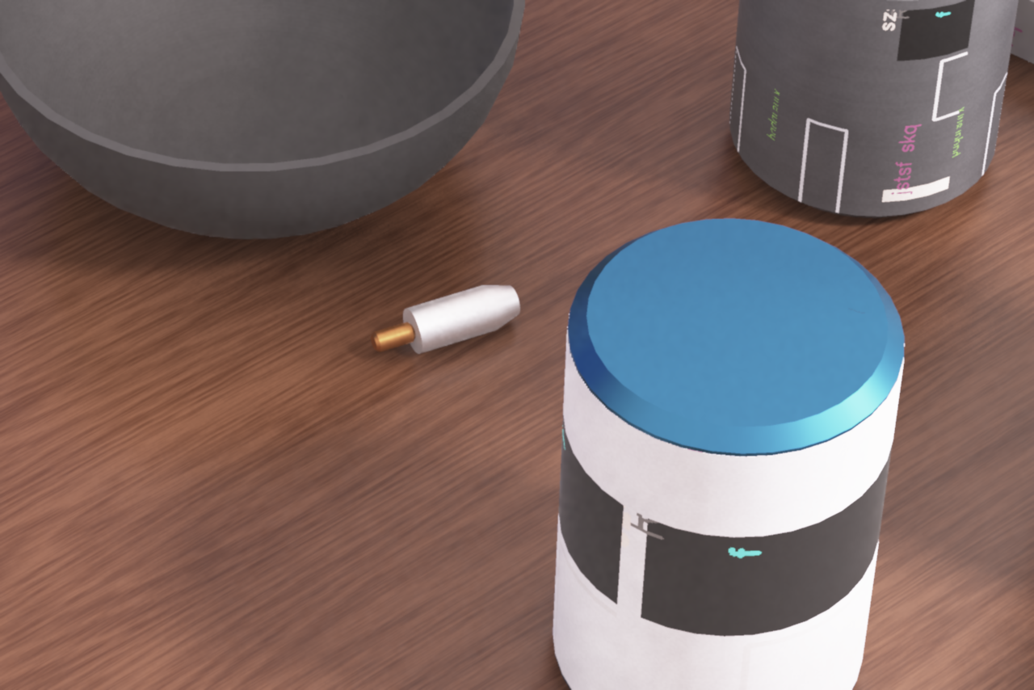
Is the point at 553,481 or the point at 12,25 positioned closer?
the point at 553,481

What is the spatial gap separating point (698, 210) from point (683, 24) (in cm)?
8.0

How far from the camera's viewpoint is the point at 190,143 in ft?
3.20

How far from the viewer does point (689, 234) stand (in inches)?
31.38

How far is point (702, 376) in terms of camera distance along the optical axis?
2.508 feet

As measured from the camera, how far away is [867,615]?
0.83 m

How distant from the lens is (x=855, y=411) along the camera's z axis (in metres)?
0.76

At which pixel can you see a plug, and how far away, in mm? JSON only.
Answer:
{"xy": [451, 319], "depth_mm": 919}

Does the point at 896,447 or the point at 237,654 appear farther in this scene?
the point at 896,447

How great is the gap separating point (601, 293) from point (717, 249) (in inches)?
1.19

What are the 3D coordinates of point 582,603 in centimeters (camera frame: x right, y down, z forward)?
(1.5, 5.9, 81.3)

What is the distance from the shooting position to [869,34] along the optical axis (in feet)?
3.00

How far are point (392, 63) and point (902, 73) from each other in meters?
0.15

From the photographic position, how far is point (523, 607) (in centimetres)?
86.3

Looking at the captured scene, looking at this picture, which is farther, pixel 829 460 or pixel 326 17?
pixel 326 17

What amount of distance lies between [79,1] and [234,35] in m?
0.05

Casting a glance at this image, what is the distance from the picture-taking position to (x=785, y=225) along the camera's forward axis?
96.5cm

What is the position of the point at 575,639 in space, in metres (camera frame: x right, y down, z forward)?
(0.014, 0.068, 0.825)
